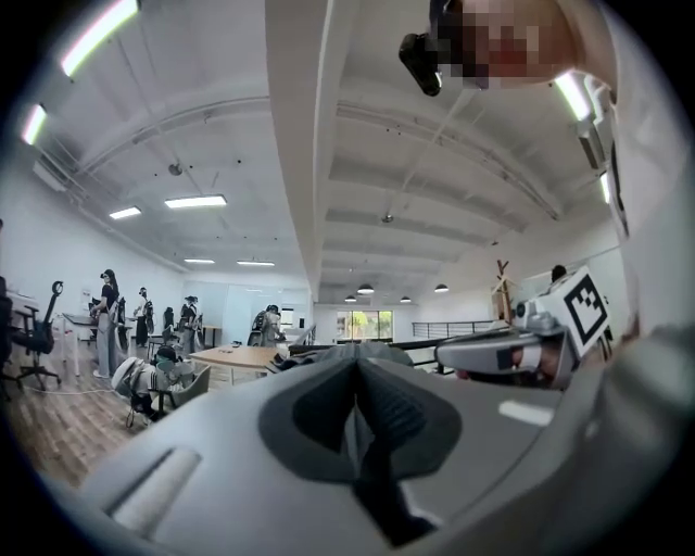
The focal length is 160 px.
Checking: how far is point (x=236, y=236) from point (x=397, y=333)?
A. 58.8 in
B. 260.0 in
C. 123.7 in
B.
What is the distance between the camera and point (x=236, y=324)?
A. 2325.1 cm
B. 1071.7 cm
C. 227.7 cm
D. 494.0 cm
D.
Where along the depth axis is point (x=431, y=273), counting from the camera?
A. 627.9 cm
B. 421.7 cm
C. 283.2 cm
A.
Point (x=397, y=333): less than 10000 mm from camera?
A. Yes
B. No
A.
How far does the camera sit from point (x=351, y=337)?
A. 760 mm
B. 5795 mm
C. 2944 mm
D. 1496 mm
B.
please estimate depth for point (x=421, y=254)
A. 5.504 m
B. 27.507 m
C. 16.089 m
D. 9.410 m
A.
